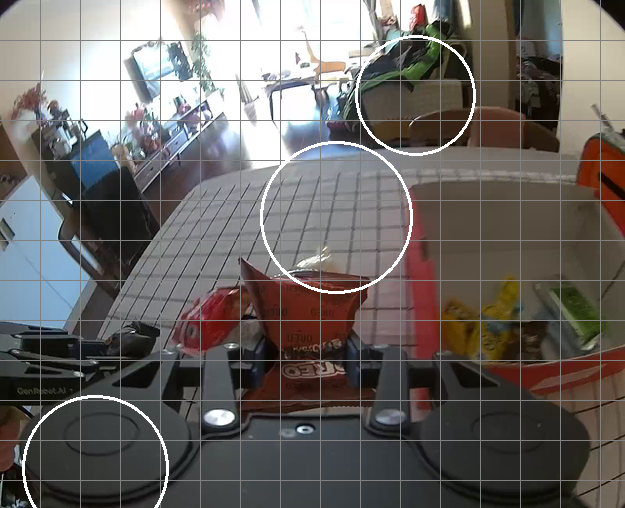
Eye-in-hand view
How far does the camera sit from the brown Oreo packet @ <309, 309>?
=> 12.3 centimeters.
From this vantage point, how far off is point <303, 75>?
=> 286.9 centimeters.
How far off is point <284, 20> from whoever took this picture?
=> 319.7 centimeters.
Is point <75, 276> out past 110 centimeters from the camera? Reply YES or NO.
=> YES.
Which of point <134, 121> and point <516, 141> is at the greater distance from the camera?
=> Point <134, 121>.
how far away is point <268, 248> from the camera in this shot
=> 43.8 centimeters.
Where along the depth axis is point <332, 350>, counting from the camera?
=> 12.0 centimeters.
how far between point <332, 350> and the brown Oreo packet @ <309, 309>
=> 2.0 centimeters.
